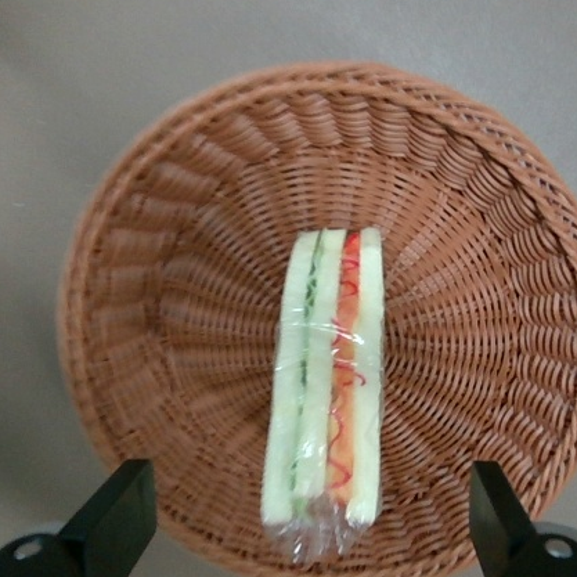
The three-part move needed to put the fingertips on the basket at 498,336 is 98 millimetres right, 2 millimetres up and 157 millimetres forward.
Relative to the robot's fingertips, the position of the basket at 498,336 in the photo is higher.
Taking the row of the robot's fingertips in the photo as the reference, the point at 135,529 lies below it.
